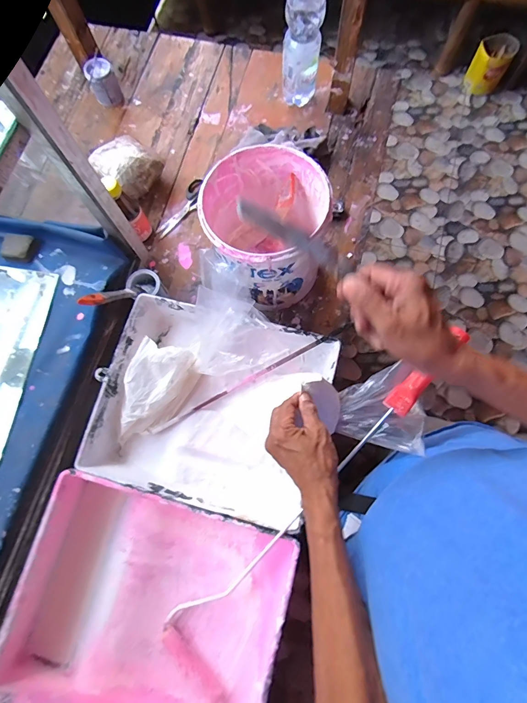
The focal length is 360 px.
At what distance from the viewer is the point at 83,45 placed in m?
0.758

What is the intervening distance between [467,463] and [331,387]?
0.734ft

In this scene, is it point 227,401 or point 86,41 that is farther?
point 86,41

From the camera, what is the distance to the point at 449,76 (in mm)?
1664

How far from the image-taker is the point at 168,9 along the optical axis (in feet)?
5.969

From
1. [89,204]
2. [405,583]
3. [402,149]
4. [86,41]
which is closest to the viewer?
[405,583]

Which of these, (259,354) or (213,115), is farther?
(213,115)

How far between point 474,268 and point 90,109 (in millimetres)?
1413

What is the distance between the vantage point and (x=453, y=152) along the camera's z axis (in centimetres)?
159.9

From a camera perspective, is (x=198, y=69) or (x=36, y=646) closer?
(x=36, y=646)

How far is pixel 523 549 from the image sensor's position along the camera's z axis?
0.214m

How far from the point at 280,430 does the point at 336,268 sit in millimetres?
186

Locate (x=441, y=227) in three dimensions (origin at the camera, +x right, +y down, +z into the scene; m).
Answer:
(0.745, -0.520, 1.496)

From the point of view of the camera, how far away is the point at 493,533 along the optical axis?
0.237 metres

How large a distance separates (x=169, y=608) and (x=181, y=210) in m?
0.682

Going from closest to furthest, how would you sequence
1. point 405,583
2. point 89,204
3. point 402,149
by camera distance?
point 405,583
point 89,204
point 402,149

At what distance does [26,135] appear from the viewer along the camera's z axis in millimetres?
391

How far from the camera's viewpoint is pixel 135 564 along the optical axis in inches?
20.79

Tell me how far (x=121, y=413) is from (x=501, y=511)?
52.3 centimetres

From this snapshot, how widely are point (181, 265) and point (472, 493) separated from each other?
586mm

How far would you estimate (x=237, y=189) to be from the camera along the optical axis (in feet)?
1.885

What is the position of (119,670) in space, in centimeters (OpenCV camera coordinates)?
(-20.1, 44.6, 50.1)

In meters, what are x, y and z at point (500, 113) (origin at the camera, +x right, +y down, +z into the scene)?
(1.085, -1.087, 1.636)
